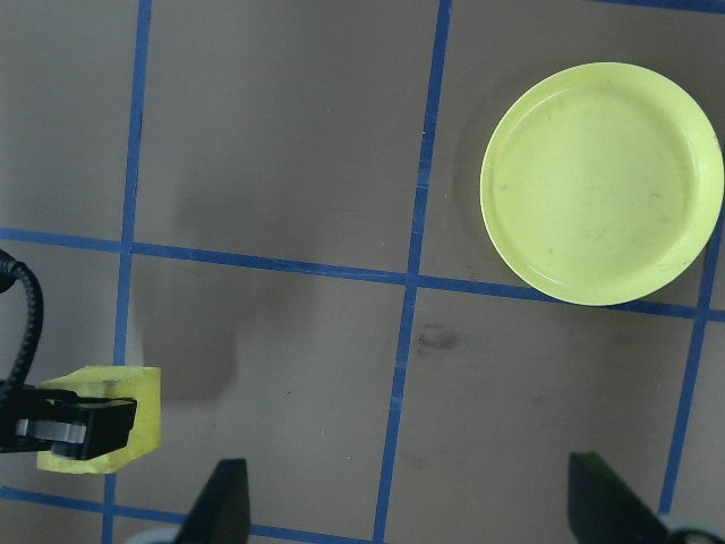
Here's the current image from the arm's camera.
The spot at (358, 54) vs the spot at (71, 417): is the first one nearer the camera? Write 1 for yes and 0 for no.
0
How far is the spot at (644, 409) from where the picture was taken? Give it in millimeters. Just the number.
437
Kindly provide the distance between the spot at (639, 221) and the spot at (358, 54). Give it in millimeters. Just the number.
261
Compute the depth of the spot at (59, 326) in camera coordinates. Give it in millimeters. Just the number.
457
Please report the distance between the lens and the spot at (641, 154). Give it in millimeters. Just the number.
412
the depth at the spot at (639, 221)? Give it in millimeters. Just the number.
417
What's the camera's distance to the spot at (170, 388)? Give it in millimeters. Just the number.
458
